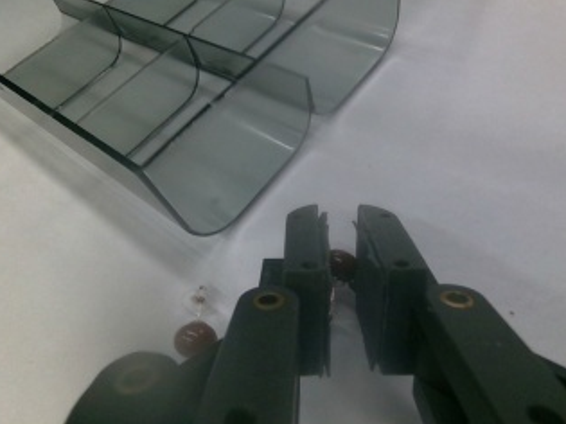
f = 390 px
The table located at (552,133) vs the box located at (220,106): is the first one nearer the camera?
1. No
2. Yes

2

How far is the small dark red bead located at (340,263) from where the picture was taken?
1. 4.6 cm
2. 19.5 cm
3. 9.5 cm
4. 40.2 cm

3

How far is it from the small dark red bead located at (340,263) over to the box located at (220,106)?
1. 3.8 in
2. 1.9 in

1

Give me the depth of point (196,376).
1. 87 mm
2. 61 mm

2

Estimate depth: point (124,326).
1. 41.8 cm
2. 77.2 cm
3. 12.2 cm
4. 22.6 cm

3

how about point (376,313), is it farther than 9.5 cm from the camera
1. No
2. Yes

1

